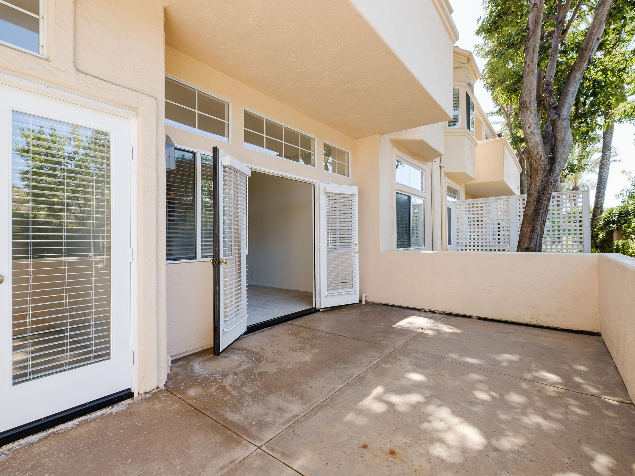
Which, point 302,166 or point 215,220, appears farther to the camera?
point 302,166

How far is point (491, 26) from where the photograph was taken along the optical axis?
21.7 feet

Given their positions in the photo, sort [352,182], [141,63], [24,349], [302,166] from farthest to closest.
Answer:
1. [352,182]
2. [302,166]
3. [141,63]
4. [24,349]

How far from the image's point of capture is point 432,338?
411 cm

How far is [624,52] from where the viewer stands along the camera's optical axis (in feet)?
24.6

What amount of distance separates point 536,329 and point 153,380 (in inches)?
195

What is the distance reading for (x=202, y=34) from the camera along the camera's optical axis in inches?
124

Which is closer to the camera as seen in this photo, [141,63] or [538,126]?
[141,63]

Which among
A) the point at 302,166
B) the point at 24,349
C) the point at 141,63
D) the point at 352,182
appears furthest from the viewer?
the point at 352,182

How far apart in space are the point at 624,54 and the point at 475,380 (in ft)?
31.1

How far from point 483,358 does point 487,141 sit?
9318mm

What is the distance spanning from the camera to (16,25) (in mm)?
2101

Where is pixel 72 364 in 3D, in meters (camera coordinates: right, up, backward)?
(-1.83, -0.95, -2.32)

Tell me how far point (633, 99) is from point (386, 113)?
8.92 metres

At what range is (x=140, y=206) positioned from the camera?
2626 mm

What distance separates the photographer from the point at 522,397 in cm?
258

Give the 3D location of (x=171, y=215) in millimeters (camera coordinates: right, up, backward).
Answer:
(-1624, 248, -3462)

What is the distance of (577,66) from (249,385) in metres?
7.52

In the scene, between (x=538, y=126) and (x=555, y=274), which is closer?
(x=555, y=274)

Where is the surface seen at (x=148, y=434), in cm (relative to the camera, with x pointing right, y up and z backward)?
(-116, -135, -213)

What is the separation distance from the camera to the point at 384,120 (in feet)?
17.6

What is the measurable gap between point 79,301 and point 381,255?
4.84 m

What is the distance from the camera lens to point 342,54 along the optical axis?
3422 mm
